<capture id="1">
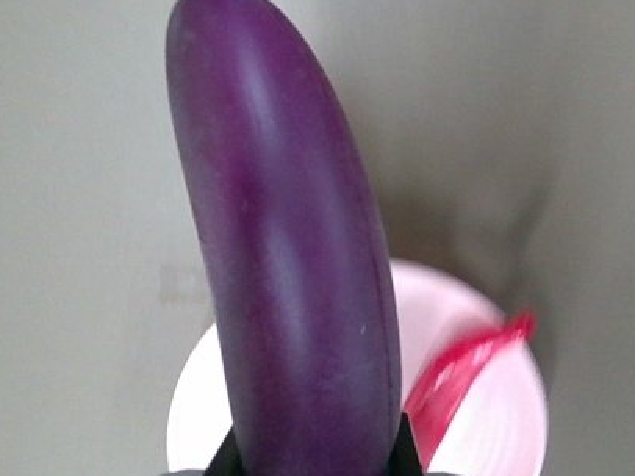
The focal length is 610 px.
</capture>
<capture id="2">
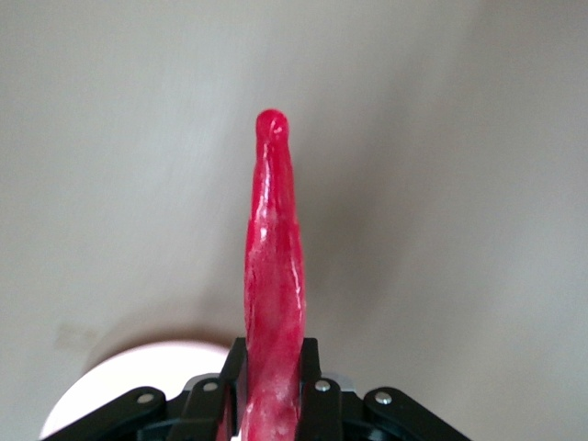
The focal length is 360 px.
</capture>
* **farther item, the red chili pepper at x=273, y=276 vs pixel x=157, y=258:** Pixel x=157, y=258
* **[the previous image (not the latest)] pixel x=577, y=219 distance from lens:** 31 centimetres
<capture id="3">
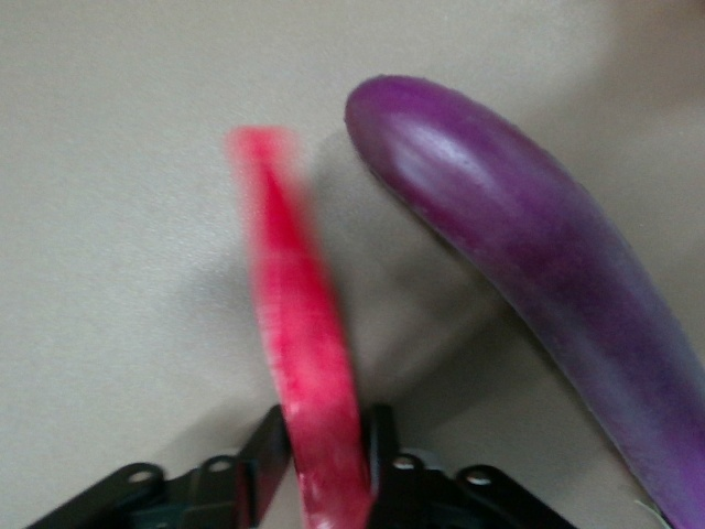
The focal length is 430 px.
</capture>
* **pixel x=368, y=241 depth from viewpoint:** 16 centimetres
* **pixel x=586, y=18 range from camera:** 16 centimetres
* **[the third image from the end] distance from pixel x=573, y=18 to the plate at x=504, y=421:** 21 centimetres
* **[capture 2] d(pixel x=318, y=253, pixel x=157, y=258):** 13 centimetres
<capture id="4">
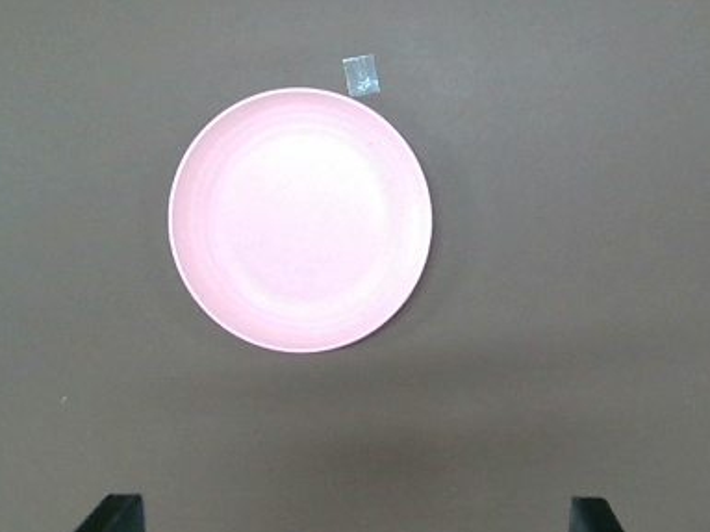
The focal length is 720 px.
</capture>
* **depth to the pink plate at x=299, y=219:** 56 centimetres
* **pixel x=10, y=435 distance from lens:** 60 centimetres
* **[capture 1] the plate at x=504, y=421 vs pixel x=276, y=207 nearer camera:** Pixel x=276, y=207
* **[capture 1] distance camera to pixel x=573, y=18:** 29 centimetres
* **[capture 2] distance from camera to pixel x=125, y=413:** 10 centimetres
